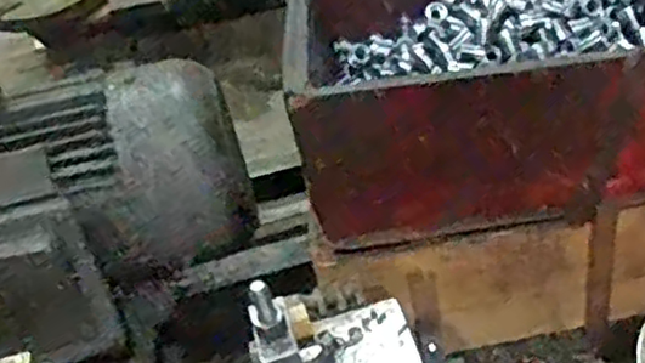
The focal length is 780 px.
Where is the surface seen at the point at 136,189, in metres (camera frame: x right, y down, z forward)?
(-0.152, 0.008, 0.700)

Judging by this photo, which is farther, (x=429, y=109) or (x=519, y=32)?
(x=519, y=32)

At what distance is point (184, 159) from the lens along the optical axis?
699 millimetres

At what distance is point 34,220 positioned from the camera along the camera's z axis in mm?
640

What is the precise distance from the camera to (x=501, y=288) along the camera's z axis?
2.341 ft

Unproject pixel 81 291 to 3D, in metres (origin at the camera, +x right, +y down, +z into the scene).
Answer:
(-0.185, 0.088, 0.659)

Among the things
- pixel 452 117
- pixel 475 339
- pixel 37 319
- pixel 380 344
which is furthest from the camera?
pixel 475 339

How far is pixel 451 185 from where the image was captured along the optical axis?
64.8 centimetres

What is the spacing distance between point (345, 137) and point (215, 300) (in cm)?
37.8

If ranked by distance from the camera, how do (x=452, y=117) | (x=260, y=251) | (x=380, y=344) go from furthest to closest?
(x=260, y=251) → (x=452, y=117) → (x=380, y=344)

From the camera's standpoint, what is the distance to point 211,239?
71.4 centimetres

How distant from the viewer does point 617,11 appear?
2.281ft

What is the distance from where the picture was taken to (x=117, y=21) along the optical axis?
1.346 m

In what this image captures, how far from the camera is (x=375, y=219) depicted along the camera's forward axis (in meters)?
0.668

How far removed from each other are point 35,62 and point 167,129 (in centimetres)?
77.9

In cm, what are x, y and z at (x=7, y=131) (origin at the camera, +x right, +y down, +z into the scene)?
(-25.5, -4.0, 70.9)

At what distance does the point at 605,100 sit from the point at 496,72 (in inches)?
3.67

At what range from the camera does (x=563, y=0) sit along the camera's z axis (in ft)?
2.318

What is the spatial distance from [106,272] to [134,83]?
0.553 ft

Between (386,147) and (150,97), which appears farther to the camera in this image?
(150,97)

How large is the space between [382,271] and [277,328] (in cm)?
17.5

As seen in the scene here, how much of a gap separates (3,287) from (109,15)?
770mm

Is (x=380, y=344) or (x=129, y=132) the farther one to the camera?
(x=129, y=132)
